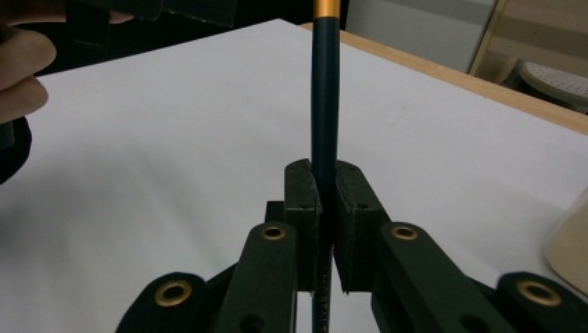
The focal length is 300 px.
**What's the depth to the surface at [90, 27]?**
16.7 centimeters

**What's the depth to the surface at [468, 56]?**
131.6 centimeters

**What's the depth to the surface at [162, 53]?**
46.0 centimeters

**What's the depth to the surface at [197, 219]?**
22.4 centimeters

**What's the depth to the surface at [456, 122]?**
32.3 centimeters

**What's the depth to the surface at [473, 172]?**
26.4 centimeters

